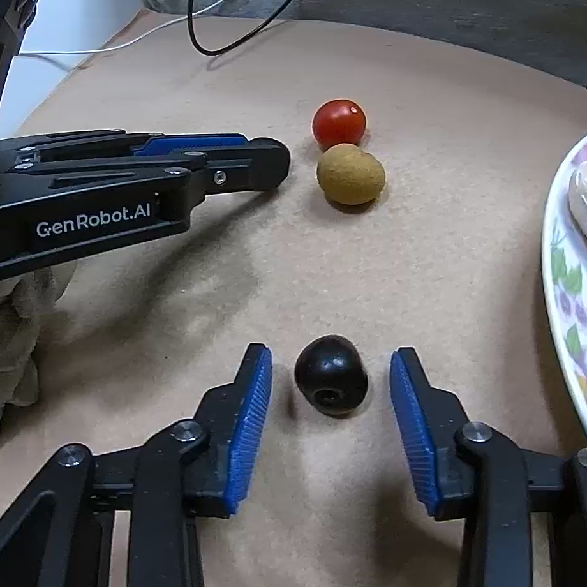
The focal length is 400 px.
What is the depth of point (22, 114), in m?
0.30
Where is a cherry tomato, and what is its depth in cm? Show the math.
Position in the image: (340, 120)
Edge pixels: (312, 127), (365, 118)
Span in the image = sqrt((365 - 312)^2 + (127 - 118)^2) = 54 px
True span: about 2.5 cm
Distance = focal length * true span / span in the image = 400 * 2.5 / 54 = 18.5 cm
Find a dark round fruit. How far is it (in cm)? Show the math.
Position in the image: (329, 365)
Edge pixels: (303, 395), (360, 357)
Span in the image = sqrt((360 - 303)^2 + (395 - 357)^2) = 69 px
True span: about 2.0 cm
Distance = focal length * true span / span in the image = 400 * 2.0 / 69 = 11.6 cm
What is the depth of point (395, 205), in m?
0.16
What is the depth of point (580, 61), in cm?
17.4
